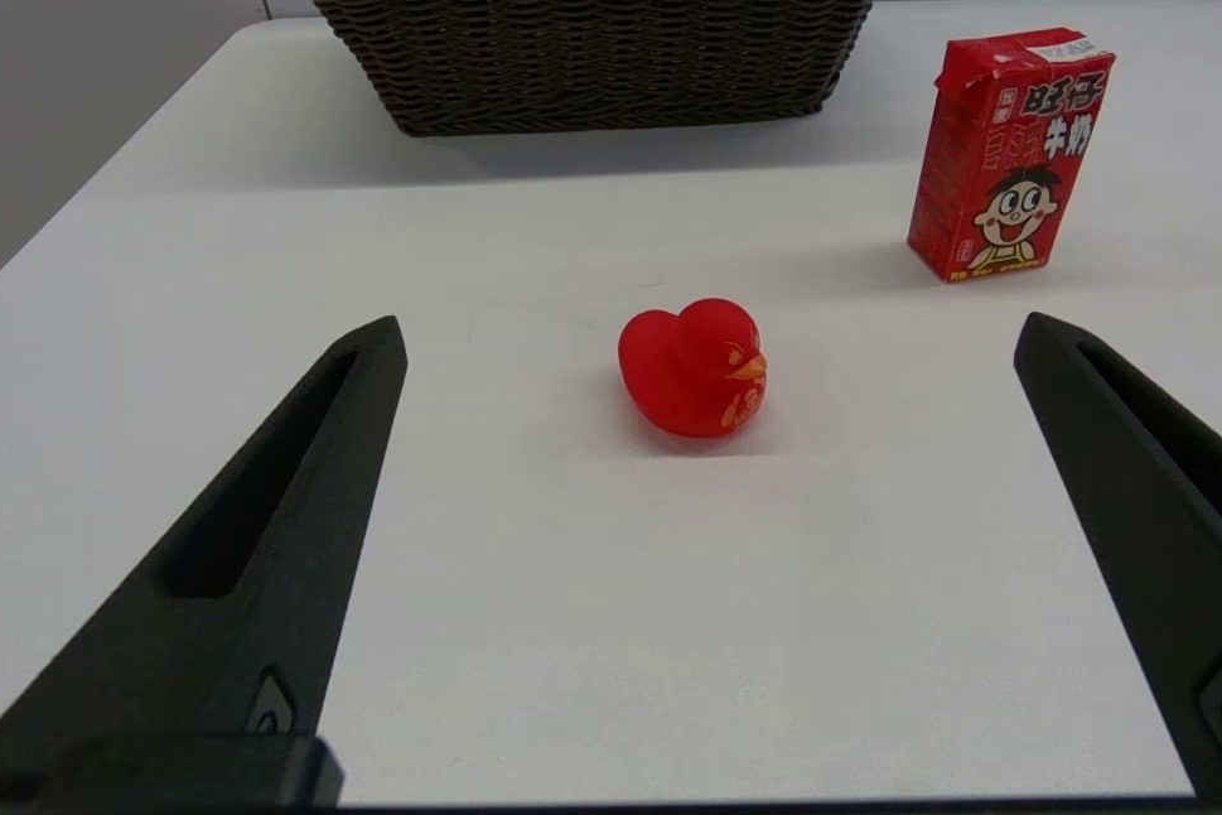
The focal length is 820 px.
Hey, how wide's the red toy duck? Use a full sentence.
From the image, the width of the red toy duck is estimated at 4.4 cm.
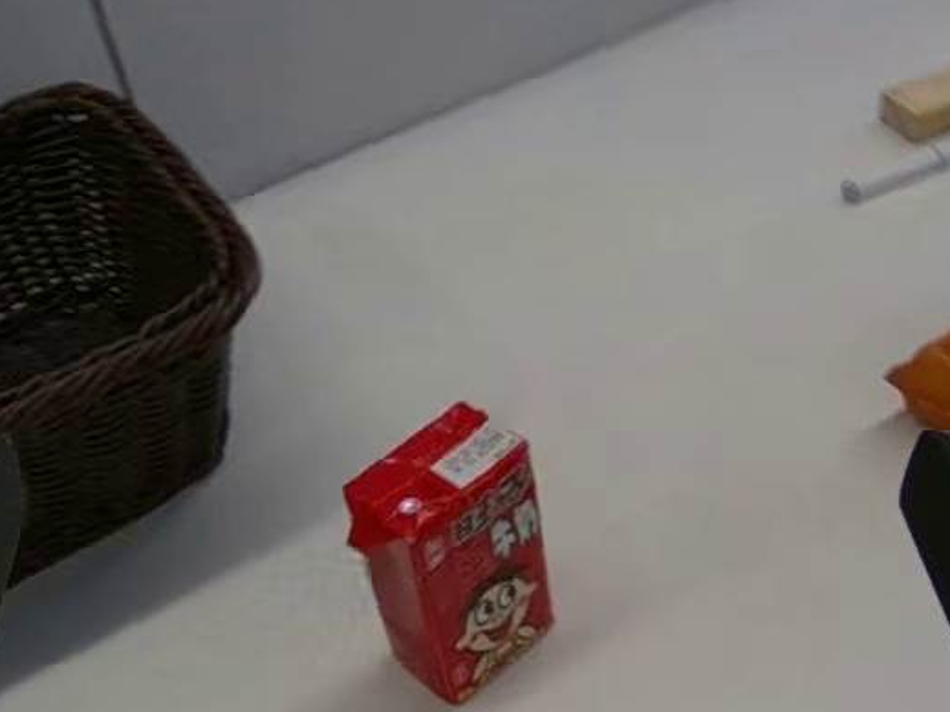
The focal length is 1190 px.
Hey, how wide's the red carton? Use a full sentence.
From the image, the width of the red carton is estimated at 5.5 cm.
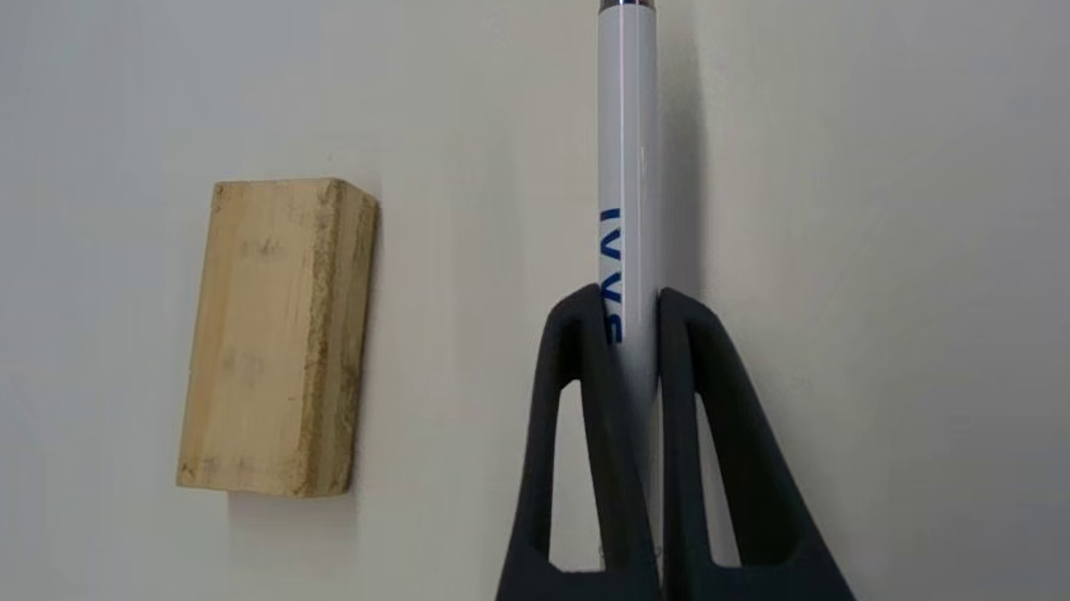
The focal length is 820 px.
Hey, how wide's the small wooden block? Use a full sentence.
From the image, the width of the small wooden block is estimated at 3.1 cm.
